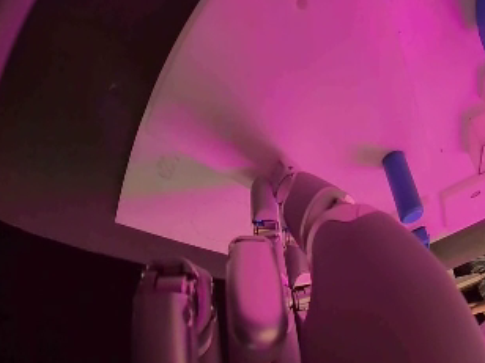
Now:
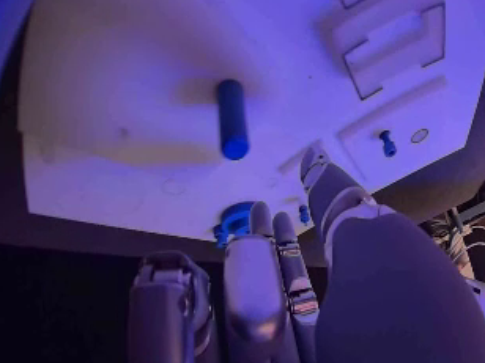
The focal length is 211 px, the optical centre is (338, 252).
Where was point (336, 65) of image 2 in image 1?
[462, 144]
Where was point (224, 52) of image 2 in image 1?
[393, 122]
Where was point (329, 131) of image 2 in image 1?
[436, 189]
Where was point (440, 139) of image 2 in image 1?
out of view
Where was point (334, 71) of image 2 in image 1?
[459, 148]
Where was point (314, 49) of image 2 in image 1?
[454, 131]
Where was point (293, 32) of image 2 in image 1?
[447, 117]
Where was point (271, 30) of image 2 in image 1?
[433, 113]
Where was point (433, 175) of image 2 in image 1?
out of view
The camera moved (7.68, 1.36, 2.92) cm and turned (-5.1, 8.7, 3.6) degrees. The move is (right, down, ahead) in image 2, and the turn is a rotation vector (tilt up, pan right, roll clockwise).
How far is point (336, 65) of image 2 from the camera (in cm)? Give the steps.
Same point in image 1: (462, 144)
Lens distortion: too large to triangulate
Depth ≈ 12.5 cm
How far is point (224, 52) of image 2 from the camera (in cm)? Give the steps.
Same point in image 1: (393, 122)
Lens distortion: too large to triangulate
Depth ≈ 8.9 cm
